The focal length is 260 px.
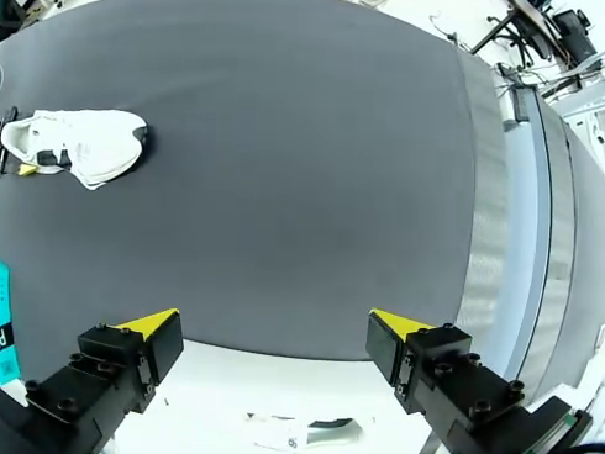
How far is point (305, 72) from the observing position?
36.7cm

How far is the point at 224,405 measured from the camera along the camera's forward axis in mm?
196

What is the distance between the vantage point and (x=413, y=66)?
402 millimetres

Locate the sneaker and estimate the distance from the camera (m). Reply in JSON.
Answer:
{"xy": [80, 146], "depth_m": 0.242}

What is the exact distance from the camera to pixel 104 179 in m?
0.298

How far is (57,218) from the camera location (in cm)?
29.5

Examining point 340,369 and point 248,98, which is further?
point 248,98

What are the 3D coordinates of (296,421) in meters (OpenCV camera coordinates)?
(0.000, 0.236, 0.253)

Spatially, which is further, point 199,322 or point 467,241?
point 467,241

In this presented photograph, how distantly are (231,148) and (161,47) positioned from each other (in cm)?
25.7

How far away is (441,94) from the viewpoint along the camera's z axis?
1.337 ft

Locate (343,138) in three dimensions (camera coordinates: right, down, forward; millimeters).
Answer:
(63, -130, 370)

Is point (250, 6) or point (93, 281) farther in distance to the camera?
point (250, 6)

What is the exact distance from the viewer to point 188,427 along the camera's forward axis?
26.6 centimetres

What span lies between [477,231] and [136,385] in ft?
1.679

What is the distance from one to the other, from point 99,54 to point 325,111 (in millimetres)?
466

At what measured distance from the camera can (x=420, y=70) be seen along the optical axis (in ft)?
1.324

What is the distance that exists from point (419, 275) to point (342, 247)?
13.9 cm
